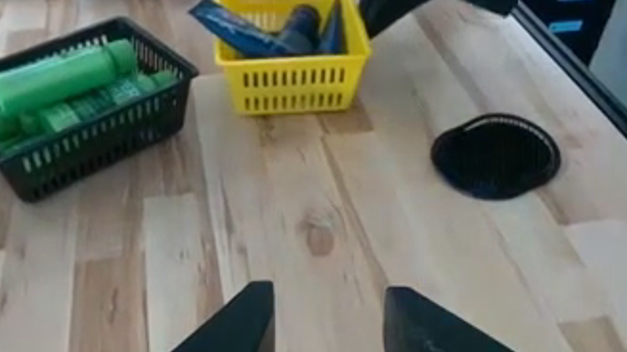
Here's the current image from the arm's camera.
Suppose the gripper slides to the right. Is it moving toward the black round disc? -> Yes
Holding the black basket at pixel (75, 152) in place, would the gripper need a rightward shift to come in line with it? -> No
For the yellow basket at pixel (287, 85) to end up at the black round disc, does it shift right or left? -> Right
